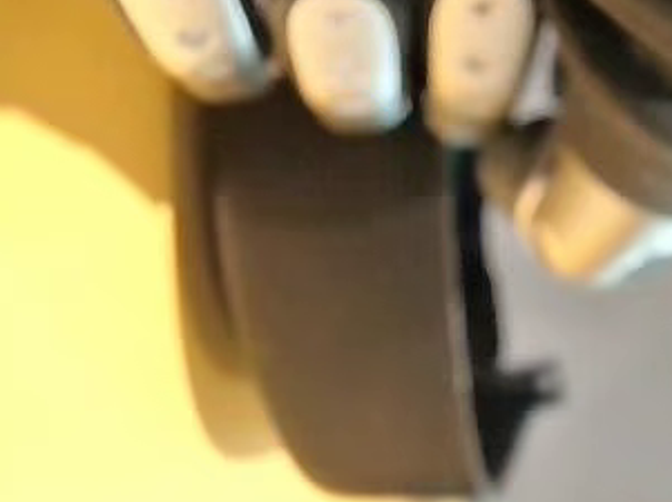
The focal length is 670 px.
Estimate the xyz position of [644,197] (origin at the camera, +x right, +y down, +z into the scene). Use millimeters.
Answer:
(34, -6, 71)

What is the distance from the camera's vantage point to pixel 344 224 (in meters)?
0.121

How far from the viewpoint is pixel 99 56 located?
122mm

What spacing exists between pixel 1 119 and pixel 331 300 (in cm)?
6.1

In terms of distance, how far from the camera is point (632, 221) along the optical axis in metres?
0.077

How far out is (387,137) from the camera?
118 mm

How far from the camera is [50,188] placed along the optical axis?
0.381 feet

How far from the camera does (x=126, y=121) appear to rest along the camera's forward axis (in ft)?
0.426

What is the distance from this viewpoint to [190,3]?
0.297 ft

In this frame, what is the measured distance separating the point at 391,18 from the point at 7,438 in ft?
0.289

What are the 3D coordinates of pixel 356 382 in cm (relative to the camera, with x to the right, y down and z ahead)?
(0.4, 2.4, 12.7)

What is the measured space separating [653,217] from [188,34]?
0.222ft

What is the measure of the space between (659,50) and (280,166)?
8.0 cm

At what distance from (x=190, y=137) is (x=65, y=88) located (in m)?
0.028

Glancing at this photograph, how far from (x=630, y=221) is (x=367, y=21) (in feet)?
0.152

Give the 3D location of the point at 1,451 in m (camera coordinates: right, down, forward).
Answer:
(-0.052, 0.031, 0.113)

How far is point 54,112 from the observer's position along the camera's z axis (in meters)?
0.116

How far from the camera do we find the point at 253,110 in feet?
0.414
